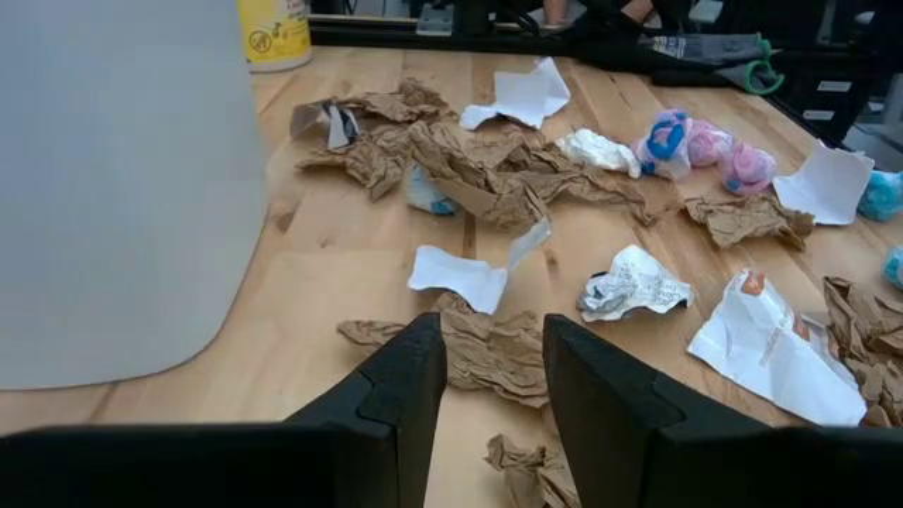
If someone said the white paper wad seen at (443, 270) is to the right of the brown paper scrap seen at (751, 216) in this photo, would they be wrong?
yes
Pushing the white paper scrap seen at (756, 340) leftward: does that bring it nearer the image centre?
yes
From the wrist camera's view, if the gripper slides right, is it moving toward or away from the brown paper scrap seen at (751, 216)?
toward
